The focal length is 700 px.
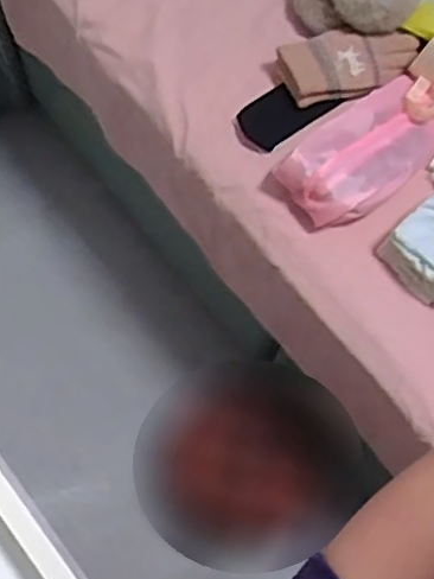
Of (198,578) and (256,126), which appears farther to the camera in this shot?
(198,578)

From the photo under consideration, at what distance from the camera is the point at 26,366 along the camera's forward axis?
1.51 metres

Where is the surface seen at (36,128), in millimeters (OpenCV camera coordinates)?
(-355, -311, 1415)

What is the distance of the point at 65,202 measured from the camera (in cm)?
143.0

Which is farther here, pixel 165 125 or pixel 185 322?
pixel 185 322

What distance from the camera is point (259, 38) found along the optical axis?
1046mm

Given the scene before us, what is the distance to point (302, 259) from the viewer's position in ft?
3.05

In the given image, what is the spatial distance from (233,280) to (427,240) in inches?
13.11

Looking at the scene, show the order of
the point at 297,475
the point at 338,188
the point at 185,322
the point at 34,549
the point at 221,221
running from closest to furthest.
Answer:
the point at 34,549, the point at 338,188, the point at 221,221, the point at 297,475, the point at 185,322

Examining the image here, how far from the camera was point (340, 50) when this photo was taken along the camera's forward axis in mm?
1012

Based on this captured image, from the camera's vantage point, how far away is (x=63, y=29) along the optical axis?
1135mm

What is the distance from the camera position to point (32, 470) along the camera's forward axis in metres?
1.49

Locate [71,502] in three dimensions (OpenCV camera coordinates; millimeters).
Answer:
(-313, 458, 1466)

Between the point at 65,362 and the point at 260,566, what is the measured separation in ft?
1.97

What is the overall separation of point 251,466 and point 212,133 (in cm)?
62.4

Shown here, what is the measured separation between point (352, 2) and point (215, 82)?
20.9 cm

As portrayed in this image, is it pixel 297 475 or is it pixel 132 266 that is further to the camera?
pixel 132 266

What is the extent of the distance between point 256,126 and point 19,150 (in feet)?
1.98

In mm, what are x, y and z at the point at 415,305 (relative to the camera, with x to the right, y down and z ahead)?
(255, 22, 912)

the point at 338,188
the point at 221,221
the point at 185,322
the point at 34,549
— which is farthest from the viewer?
the point at 185,322

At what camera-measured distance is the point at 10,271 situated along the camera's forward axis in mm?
1466

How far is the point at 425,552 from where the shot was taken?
14.06 inches

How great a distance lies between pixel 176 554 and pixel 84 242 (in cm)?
68.0
